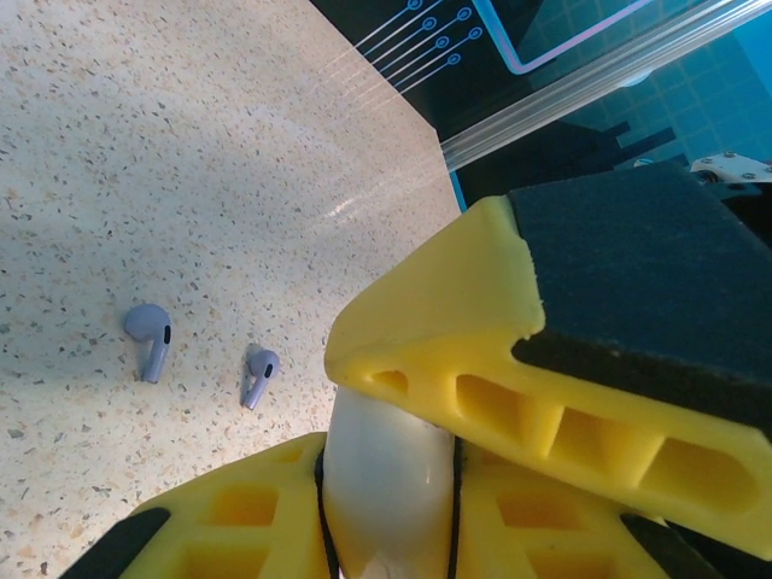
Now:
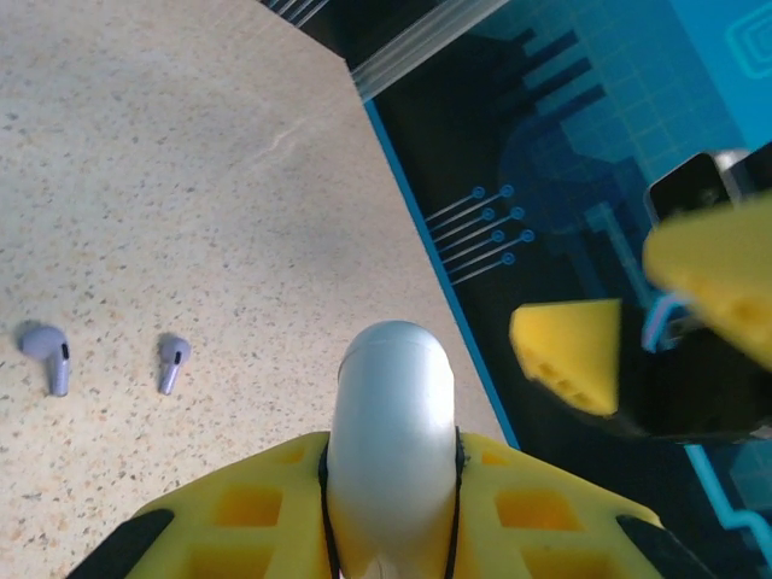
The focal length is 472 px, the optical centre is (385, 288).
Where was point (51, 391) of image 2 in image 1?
[142, 376]
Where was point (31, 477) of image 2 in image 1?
[106, 467]
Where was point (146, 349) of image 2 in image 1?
[236, 356]
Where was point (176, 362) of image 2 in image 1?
[266, 376]
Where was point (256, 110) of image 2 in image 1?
[360, 154]
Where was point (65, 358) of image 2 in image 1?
[165, 342]
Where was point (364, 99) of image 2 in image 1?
[450, 169]
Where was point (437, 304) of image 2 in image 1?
hidden
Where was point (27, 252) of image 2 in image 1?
[147, 230]
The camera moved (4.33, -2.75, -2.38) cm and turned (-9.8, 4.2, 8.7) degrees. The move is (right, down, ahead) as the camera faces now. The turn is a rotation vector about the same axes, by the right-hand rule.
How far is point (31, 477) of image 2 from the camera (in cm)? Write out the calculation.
Match in image 1: (106, 467)
Lens distortion: small
Without the rotation = (106, 467) rotated by (9.8, -4.2, -8.7) degrees = (99, 427)
Disparity in x = 99 - 31 = 68 px
Pixels from centre = 99 - 385 = -286 px
Depth = (focal length * move right - pixels from centre * move ahead) / disparity = (472 * 4.33 - (-286) * (-2.38)) / 68 = (2043.76 - 680.68) / 68 = 1363.08 / 68 = 20.0 cm
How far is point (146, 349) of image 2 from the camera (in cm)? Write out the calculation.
Match in image 1: (236, 356)
Lens distortion: small
Without the rotation = (236, 356) rotated by (9.8, -4.2, -8.7) degrees = (206, 300)
Disparity in x = 206 - 146 = 60 px
Pixels from centre = 206 - 385 = -179 px
Depth = (focal length * move right - pixels from centre * move ahead) / disparity = (472 * 4.33 - (-179) * (-2.38)) / 60 = (2043.76 - 426.02) / 60 = 1617.74 / 60 = 27.0 cm
